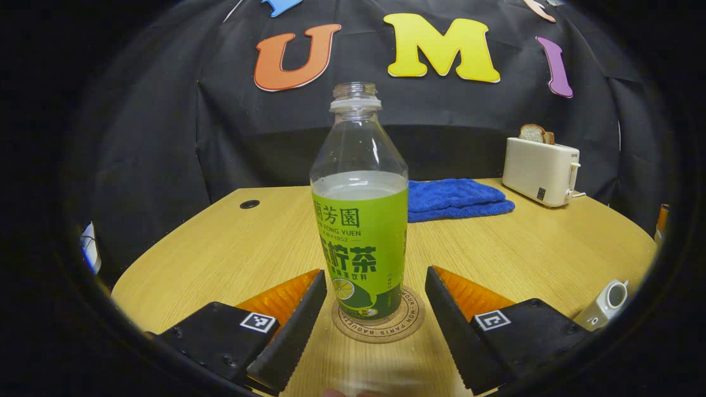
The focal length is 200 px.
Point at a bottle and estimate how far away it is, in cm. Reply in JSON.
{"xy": [358, 172], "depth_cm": 9.6}
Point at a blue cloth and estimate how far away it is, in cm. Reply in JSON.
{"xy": [454, 197], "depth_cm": 35.8}
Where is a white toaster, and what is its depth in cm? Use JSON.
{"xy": [541, 165], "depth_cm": 32.8}
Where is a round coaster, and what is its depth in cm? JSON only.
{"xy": [387, 330], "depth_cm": 12.3}
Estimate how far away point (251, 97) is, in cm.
46.3
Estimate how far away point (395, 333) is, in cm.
11.9
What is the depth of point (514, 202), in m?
0.370
